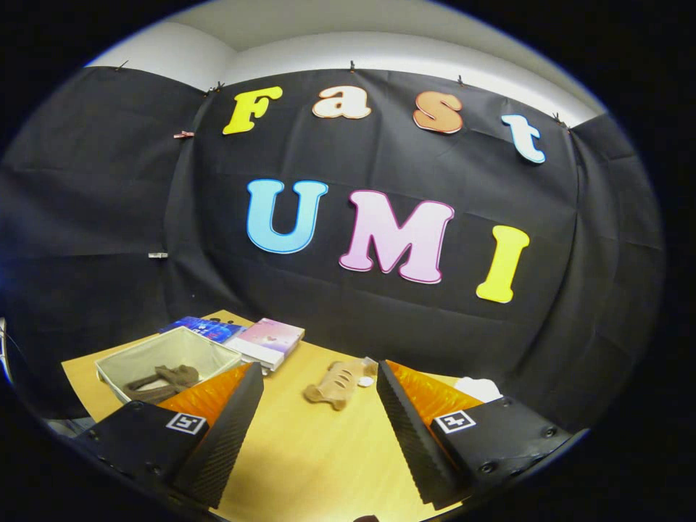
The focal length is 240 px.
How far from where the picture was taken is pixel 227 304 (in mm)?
1027

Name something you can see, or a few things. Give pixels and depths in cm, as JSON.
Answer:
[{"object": "tan shoe", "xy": [334, 383], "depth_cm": 51.2}, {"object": "box", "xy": [171, 360], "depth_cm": 41.4}]

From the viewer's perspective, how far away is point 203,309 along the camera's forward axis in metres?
1.060

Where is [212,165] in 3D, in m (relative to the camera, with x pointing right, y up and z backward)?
(-0.649, 0.550, -0.942)

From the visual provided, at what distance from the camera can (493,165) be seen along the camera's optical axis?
676mm

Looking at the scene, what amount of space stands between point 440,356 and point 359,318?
1.163ft

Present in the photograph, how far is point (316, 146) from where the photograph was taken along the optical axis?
2.678 ft

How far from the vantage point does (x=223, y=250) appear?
96.7 centimetres

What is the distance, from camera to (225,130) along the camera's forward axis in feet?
2.975

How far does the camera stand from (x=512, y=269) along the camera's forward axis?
69.5 cm

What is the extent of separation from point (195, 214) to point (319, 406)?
3.599 feet

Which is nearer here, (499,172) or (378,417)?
(378,417)

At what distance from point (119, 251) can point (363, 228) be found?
3.470ft

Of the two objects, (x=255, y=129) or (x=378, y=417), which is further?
(x=255, y=129)

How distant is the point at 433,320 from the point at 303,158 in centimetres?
83.4

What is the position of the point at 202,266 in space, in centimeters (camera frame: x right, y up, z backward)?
(-71.8, -2.5, -102.6)

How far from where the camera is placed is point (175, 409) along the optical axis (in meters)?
0.064

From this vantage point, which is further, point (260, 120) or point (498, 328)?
point (260, 120)
